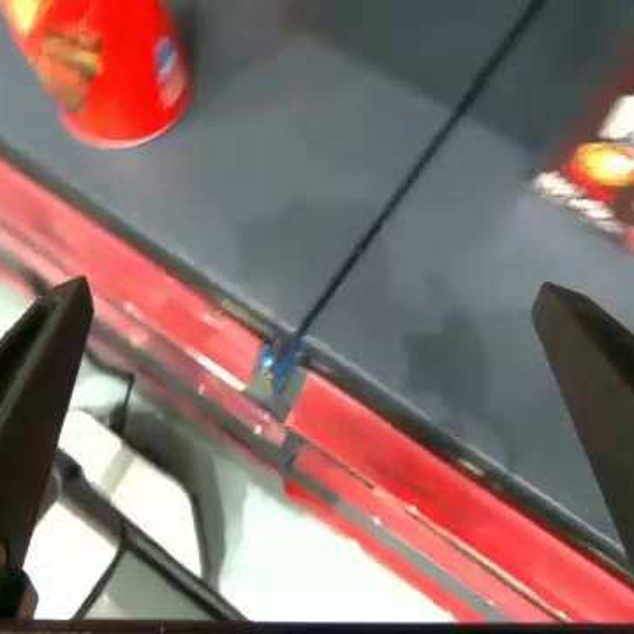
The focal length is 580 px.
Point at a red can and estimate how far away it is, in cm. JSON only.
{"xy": [99, 44], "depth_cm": 22.1}
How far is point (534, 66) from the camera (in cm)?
28.4
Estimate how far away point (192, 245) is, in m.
0.264
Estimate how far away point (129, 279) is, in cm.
28.0
